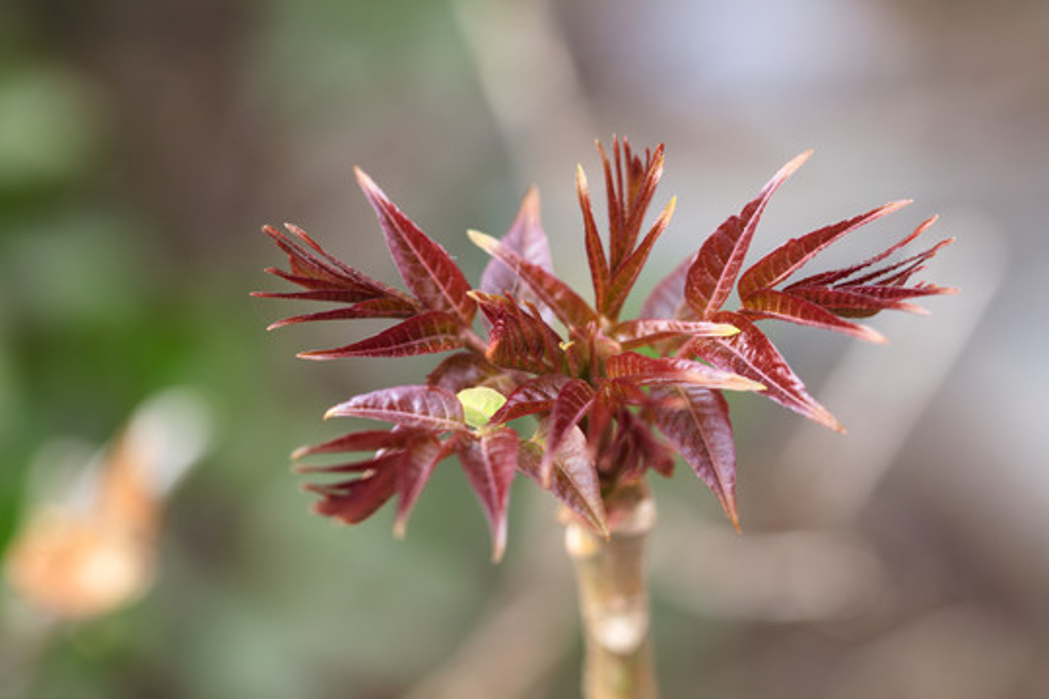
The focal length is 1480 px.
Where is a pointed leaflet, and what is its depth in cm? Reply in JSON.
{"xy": [803, 251], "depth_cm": 18.6}
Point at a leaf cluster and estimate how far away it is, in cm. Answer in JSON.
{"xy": [577, 348], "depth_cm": 19.1}
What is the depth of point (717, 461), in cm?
17.7
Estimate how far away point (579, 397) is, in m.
0.177
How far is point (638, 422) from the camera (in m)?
0.182
